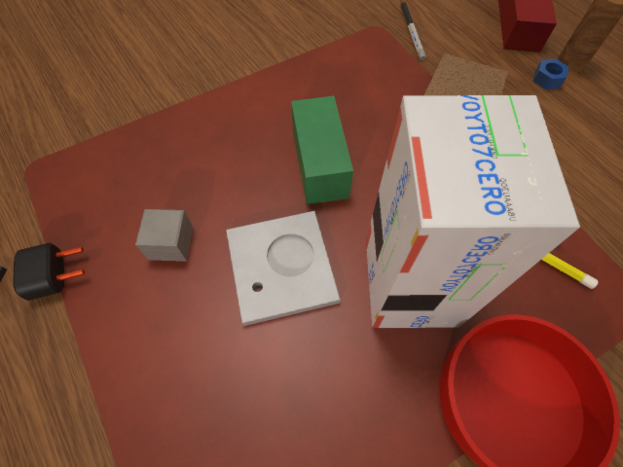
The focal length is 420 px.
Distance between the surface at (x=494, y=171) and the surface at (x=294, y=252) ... 179 millimeters
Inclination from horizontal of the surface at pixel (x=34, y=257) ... 0°
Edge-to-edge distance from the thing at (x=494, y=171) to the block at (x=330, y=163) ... 41 millimeters
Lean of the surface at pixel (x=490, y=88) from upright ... 78°
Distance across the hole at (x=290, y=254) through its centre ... 36 millimeters
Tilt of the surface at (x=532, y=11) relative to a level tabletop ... 0°
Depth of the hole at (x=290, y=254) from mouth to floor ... 5 millimeters
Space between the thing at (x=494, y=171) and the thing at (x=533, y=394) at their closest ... 6 millimeters
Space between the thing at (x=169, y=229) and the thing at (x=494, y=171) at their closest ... 139 millimeters
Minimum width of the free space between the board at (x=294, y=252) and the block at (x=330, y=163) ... 11 millimeters
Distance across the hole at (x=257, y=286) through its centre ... 8 millimeters
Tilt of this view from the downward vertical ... 27°
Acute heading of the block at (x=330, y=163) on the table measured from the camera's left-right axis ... 81°
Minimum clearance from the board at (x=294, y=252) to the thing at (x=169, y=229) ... 28 millimeters
